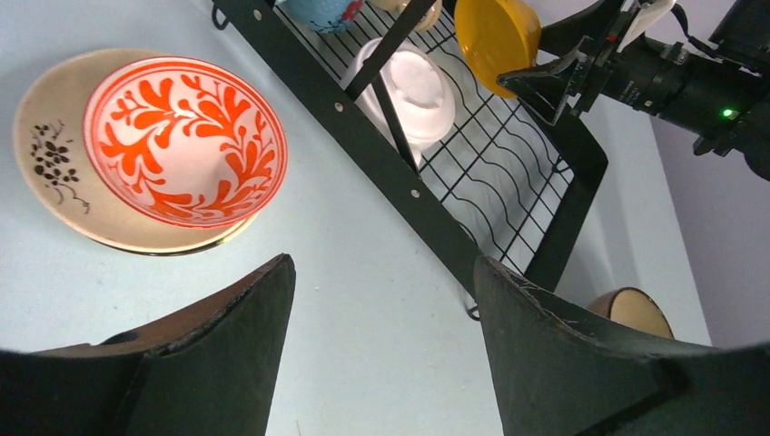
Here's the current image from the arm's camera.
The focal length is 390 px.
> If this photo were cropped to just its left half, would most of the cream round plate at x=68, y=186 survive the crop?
yes
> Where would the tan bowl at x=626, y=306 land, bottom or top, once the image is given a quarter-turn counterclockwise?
top
